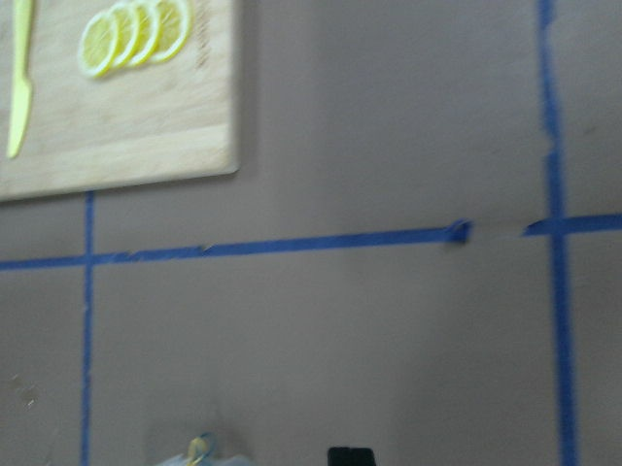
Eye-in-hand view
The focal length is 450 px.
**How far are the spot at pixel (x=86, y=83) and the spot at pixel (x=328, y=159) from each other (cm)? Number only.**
25.1

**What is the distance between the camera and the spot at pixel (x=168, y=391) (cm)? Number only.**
38.1

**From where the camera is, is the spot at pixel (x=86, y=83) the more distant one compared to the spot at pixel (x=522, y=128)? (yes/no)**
yes

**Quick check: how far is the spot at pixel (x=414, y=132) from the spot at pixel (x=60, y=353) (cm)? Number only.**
38.2

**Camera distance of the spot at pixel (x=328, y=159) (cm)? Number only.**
34.2

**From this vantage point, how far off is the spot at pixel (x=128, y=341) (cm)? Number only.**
40.1

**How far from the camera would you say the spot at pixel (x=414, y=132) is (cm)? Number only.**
31.9

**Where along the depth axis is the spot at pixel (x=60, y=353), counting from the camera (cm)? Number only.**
43.0

